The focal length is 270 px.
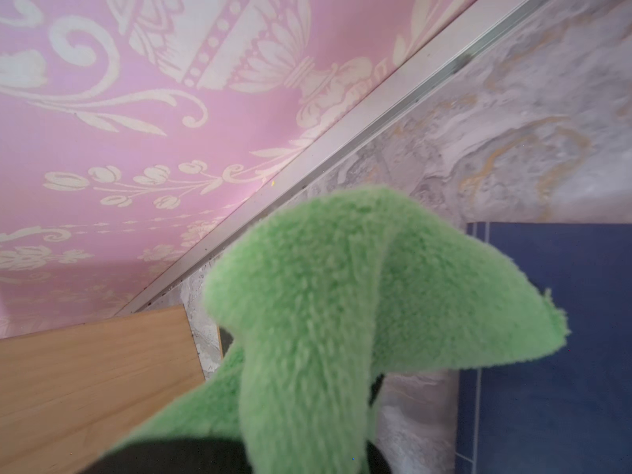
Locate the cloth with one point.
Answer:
(345, 307)

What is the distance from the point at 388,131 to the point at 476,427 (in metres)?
0.173

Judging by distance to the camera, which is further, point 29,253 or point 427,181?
point 29,253

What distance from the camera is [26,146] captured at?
5.42 inches

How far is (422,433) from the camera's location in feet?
0.576

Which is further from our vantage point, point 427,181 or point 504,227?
point 427,181

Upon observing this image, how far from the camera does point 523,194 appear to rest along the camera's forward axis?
0.152 metres

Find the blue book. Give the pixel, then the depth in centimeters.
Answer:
(575,326), 12.6 centimeters

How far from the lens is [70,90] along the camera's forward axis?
122 mm

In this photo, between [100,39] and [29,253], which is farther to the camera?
[29,253]

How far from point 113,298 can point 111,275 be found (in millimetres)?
115

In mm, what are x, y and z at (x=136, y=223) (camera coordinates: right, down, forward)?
(-180, -12, 249)

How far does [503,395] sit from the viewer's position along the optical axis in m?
0.142

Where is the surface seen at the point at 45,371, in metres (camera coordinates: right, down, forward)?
(-0.235, 0.109, 0.210)

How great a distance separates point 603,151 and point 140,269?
0.441m

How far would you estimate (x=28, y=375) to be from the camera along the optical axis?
202mm

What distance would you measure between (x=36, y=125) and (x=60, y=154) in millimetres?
24

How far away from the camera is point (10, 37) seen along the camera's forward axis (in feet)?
0.313

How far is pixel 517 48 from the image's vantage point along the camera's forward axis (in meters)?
0.156
